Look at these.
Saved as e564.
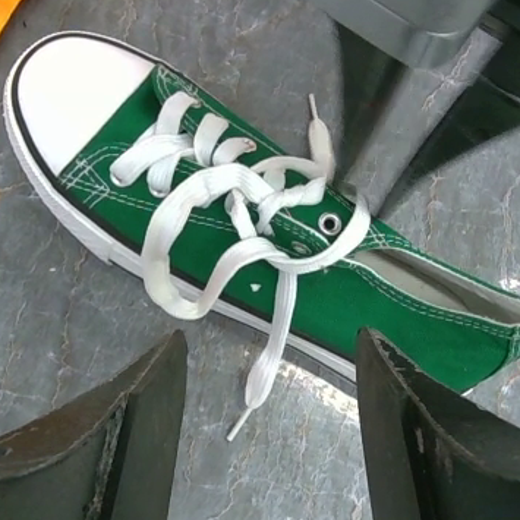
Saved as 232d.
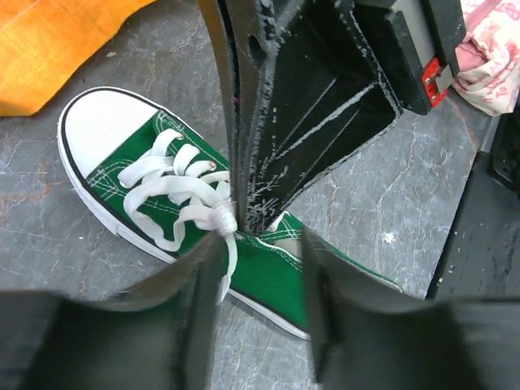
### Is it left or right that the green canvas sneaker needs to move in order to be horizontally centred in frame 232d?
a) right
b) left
a

